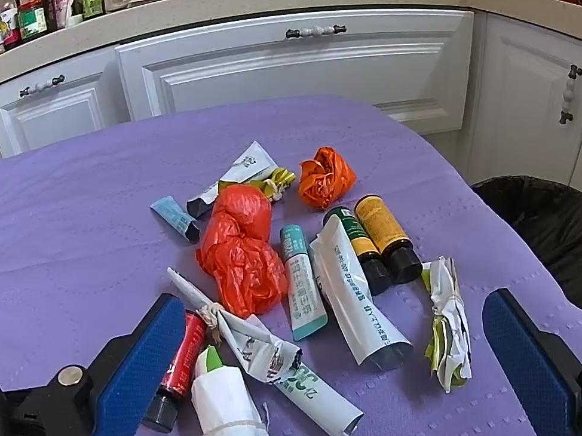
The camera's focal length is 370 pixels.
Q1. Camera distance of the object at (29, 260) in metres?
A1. Estimated at 0.245 metres.

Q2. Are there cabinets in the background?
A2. Yes, white ones

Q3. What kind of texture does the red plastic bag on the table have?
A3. Crinkled and wrinkled

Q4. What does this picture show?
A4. A gripper with blue pads reaches toward a purple-covered table scattered with squeezed tubes, small bottles, crumpled wrappers and knotted plastic bags, with white cabinets behind.

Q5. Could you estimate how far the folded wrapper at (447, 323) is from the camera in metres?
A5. The folded wrapper at (447, 323) sits about 0.181 metres away.

